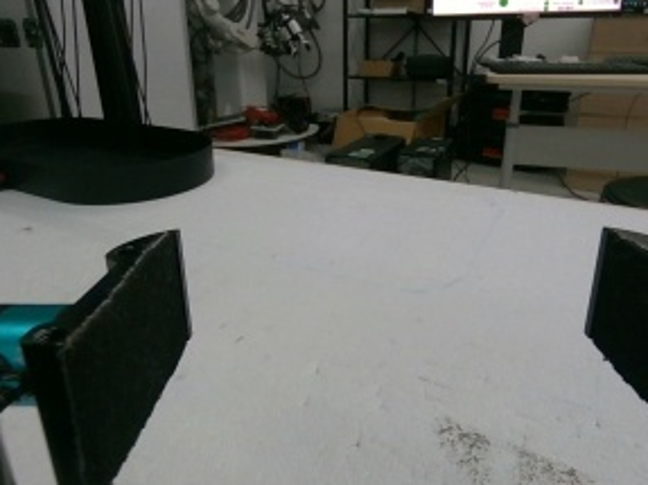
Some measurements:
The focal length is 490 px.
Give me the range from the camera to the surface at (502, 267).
0.290 meters
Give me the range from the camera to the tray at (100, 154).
0.542 meters
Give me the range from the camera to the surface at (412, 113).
2.822 meters
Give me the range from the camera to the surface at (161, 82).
2.109 meters
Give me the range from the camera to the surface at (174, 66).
2.173 meters
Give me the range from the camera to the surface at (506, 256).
0.303 meters
